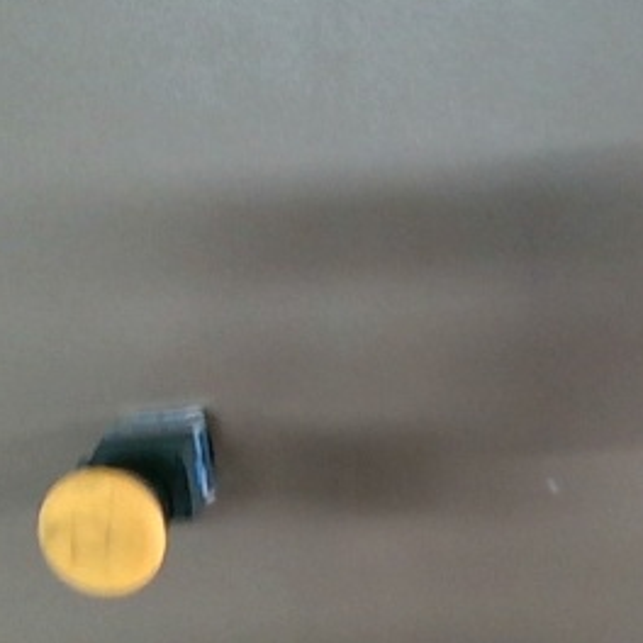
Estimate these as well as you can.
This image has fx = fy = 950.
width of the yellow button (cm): 3.8
